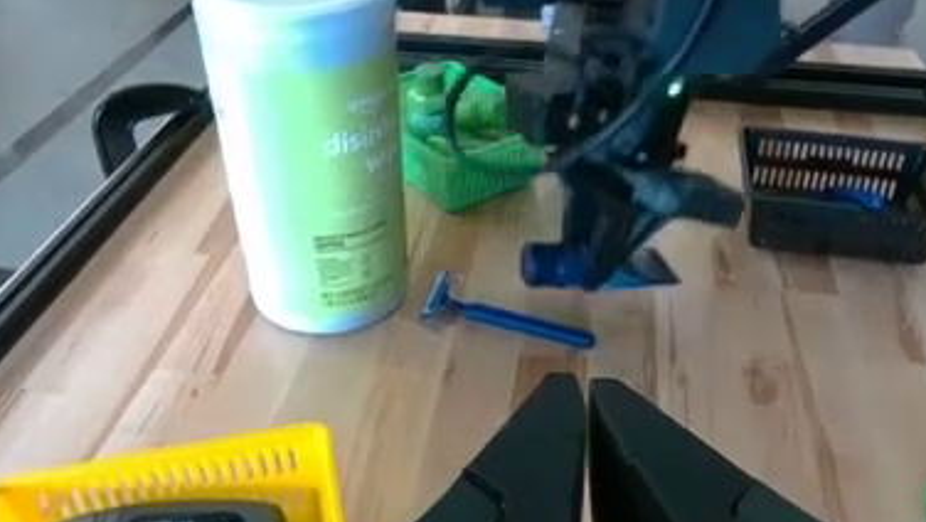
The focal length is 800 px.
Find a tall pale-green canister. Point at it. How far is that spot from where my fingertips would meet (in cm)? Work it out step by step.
Where the fingertips would meet: at (583, 427), depth ≈ 11.0 cm
Tall pale-green canister: at (304, 146), depth ≈ 43.4 cm
Forward = object depth - fingertip depth = 43.4 - 11.0 = 32.4 cm
Right of the fingertips ≈ -12.2 cm
Down from the fingertips ≈ -9.6 cm
Distance = √(forward² + right² + down²) = √(32.4² + (-12.2)² + (-9.6)²) = 35.9 cm
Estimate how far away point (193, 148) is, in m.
0.71
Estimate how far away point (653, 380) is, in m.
0.50
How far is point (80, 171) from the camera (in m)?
2.37
